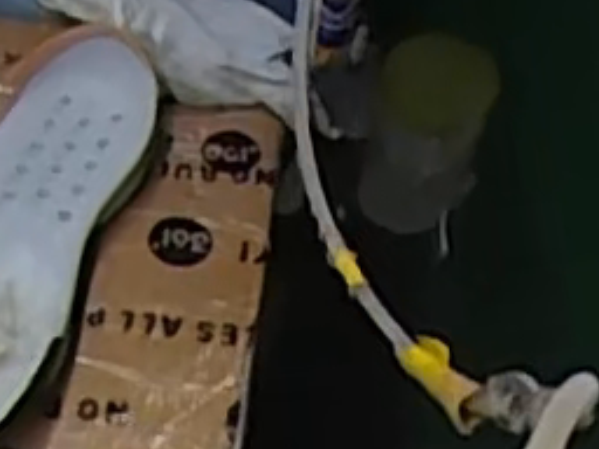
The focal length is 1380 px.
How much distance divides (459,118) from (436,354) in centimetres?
35.0

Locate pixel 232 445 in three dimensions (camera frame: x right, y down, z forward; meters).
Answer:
(-0.032, 0.107, 0.666)

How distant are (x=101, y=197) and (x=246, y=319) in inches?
3.92

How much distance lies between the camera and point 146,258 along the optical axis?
28.46 inches

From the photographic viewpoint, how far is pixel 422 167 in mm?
879

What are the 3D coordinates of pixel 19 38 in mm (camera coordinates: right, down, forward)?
(-163, -109, 801)

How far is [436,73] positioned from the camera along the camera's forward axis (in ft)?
2.85

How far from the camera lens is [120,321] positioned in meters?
0.70

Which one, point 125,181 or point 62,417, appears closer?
point 62,417

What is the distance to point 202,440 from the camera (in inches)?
26.08

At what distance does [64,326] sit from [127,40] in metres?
0.16

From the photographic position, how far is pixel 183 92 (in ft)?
2.56

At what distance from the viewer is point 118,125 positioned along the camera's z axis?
29.10 inches

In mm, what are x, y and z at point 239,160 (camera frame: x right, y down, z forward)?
(-33, -36, 774)

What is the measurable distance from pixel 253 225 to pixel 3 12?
8.25 inches

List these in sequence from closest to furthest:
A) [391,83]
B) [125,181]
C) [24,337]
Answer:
[24,337]
[125,181]
[391,83]

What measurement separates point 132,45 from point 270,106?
9.4cm

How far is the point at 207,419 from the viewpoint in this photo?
0.67m

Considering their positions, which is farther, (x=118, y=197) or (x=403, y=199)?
(x=403, y=199)

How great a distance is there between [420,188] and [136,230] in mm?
241

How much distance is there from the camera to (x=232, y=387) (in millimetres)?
688

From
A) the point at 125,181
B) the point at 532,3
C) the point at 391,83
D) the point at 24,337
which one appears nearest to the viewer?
the point at 24,337

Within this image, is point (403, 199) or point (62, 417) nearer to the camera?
point (62, 417)
